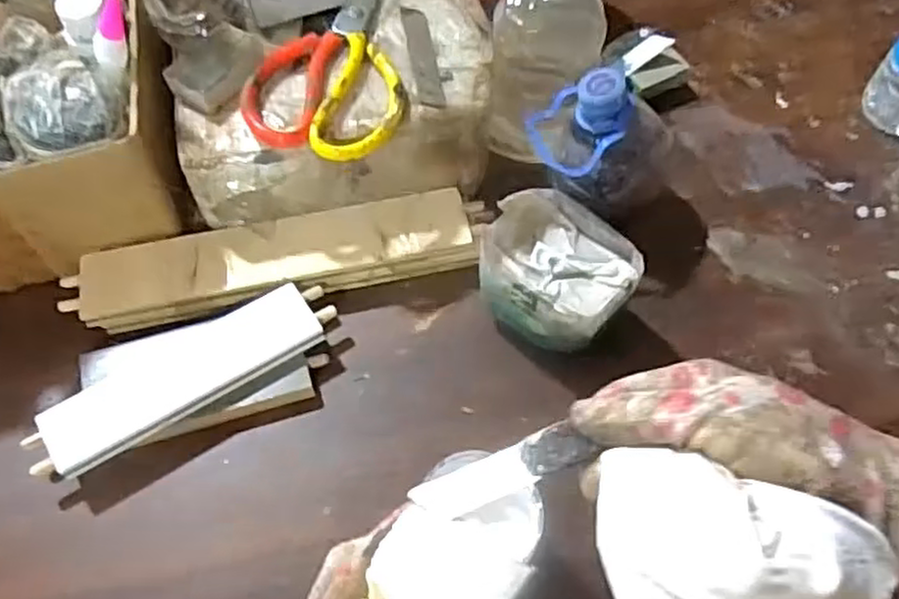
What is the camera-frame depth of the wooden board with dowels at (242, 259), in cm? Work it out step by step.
Opposite edges: (61, 303), (474, 223)
Real size parallel to the image plane ≈ 31.5 cm
Apparent size = √((474 − 61)² + (303 − 223)²) = 421 px
Focal length ≈ 730 px
Depth = focal length × real size ÷ apparent size = 730 × 31.5 ÷ 421 = 54.6 cm
